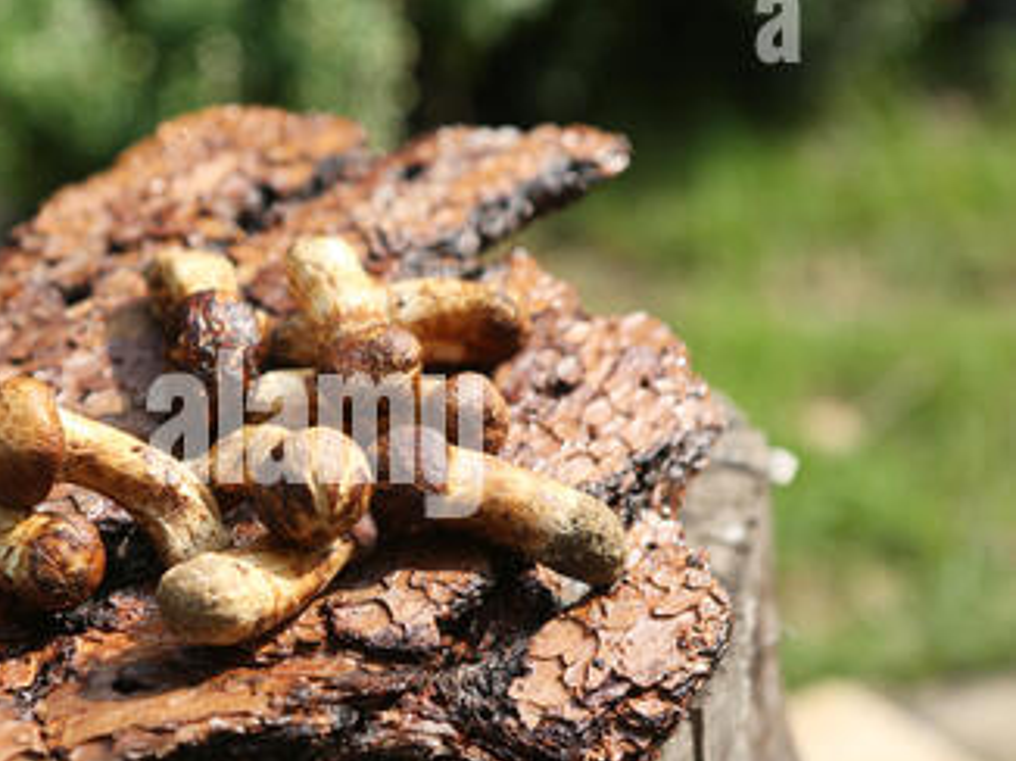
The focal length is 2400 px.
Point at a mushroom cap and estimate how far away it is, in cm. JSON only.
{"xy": [14, 441], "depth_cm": 78.2}
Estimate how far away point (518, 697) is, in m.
0.81
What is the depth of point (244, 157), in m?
1.05
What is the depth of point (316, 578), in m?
0.80
